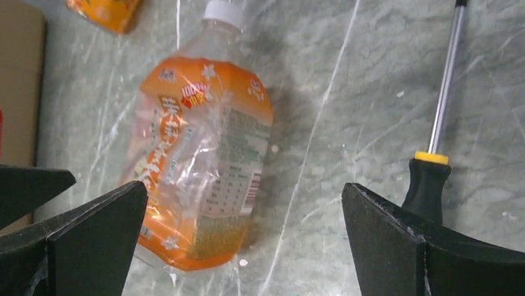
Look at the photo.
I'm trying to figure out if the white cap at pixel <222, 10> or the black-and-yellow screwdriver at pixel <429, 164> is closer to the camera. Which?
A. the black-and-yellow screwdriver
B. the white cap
A. the black-and-yellow screwdriver
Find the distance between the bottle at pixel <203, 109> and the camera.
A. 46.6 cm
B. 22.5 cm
B. 22.5 cm
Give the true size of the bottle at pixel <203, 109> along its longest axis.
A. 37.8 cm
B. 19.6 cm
B. 19.6 cm
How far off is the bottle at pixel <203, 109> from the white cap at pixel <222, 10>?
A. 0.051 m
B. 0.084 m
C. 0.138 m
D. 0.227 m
B. 0.084 m
